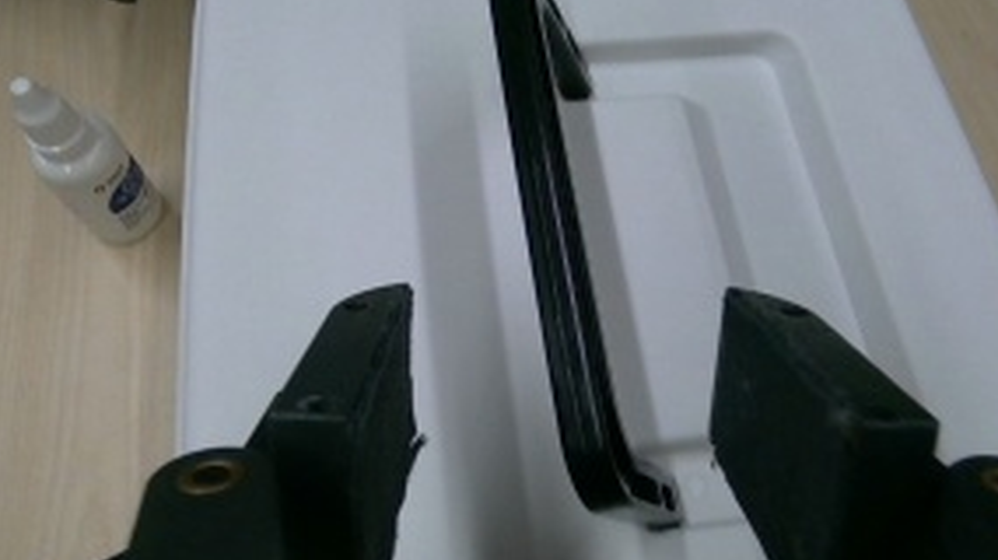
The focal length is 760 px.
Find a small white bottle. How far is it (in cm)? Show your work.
Position in the image: (85, 162)
Edge pixels: (49, 186), (109, 126)
Apparent size = sqrt((109 - 49)**2 + (186 - 126)**2) = 85 px
Physical size ~ 2.9 cm
Distance from the camera = focal length * physical size / apparent size = 760 * 2.9 / 85 = 25.9 cm
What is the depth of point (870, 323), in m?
0.169
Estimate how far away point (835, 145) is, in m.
0.181
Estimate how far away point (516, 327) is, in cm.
15.9
